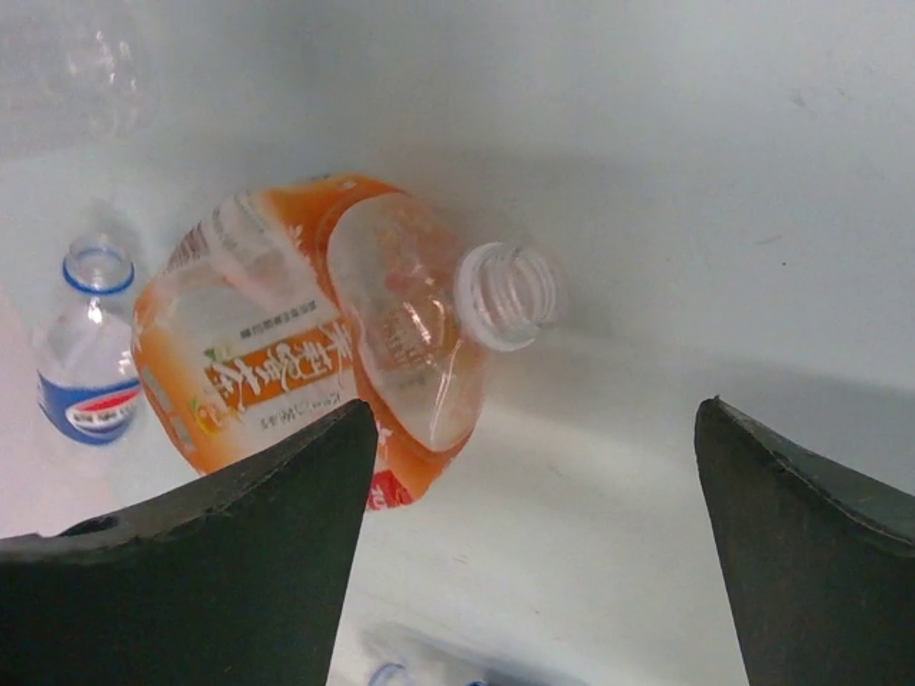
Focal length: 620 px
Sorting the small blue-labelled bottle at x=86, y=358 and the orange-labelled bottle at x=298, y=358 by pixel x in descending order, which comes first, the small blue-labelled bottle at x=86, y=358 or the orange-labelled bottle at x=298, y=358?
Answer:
the orange-labelled bottle
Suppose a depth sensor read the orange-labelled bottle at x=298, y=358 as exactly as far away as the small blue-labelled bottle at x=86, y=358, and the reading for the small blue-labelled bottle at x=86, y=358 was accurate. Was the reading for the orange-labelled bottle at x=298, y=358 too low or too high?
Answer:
too high
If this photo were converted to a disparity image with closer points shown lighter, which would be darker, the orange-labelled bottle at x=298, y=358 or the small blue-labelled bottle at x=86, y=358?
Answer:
the small blue-labelled bottle
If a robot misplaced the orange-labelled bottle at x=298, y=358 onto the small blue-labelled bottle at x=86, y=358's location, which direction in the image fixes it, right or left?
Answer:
right
